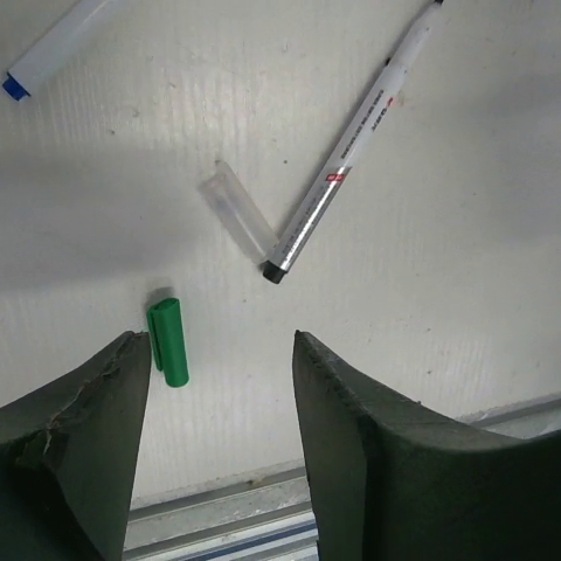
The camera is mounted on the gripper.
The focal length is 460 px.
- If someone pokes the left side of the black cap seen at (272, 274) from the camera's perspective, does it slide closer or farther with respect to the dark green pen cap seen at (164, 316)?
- Farther
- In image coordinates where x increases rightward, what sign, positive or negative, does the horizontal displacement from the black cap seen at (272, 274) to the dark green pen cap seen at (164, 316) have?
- Negative
